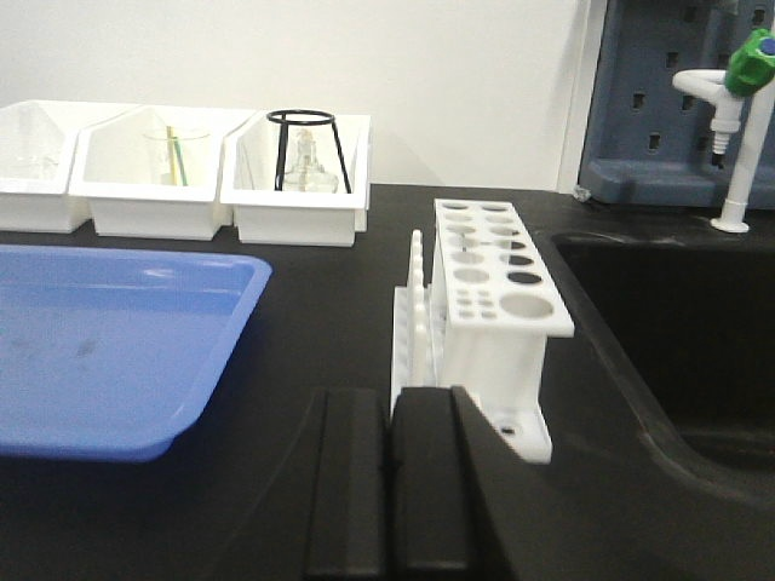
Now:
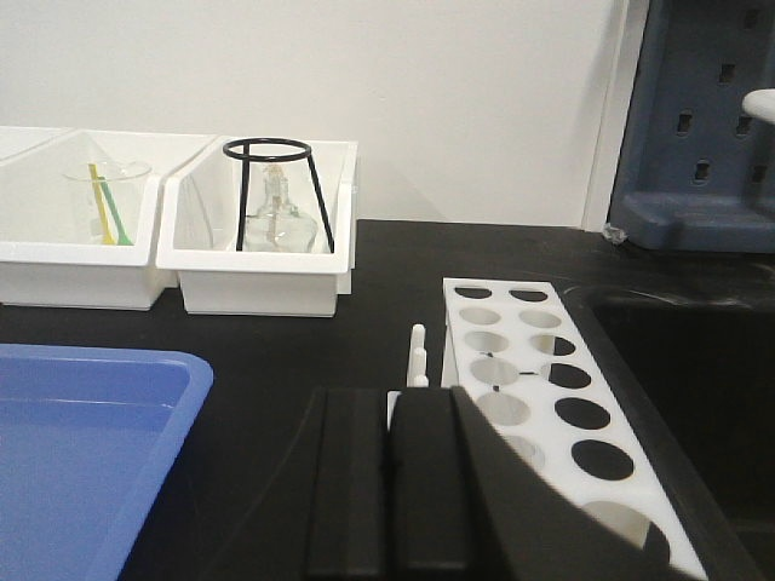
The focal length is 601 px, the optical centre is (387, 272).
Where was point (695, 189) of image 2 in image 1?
[649, 157]
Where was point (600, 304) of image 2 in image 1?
[563, 242]
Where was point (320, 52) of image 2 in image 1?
[340, 43]
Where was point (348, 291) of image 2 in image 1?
[363, 228]
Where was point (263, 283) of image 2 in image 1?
[299, 218]
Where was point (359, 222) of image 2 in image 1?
[372, 185]
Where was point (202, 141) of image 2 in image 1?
[247, 113]
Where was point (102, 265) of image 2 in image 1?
[179, 202]
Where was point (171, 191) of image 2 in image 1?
[230, 146]
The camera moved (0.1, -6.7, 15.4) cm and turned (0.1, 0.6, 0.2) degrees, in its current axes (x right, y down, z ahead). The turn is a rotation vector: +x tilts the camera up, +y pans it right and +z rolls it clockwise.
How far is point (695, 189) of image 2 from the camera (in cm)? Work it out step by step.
In image 1: (649, 157)
Lens distortion: small
With the camera's turn undone = (649, 157) rotated by (-0.1, -0.6, -0.2) degrees = (641, 158)
Shift in x = 641 - 695 = -54 px
Pixels from centre = 641 - 387 = 254 px
Depth = (focal length * move right - pixels from centre * move ahead) / shift = (601 * 0.1 - 254 * 15.4) / (-54) = (60.1 - 3911.6) / (-54) = -3851.5 / (-54) = 71.3 cm
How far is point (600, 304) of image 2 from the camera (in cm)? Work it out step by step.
In image 1: (563, 242)
Lens distortion: small
With the camera's turn undone = (563, 242) rotated by (-0.1, -0.6, -0.2) degrees = (556, 243)
Shift in y = 243 - 304 = -61 px
Pixels from centre = 243 - 272 = -29 px
Depth = (focal length * move down - pixels from centre * move ahead) / shift = (601 * (-6.7) - (-29) * 15.4) / (-61) = (-4026.7 - (-446.6)) / (-61) = -3580.1 / (-61) = 58.7 cm
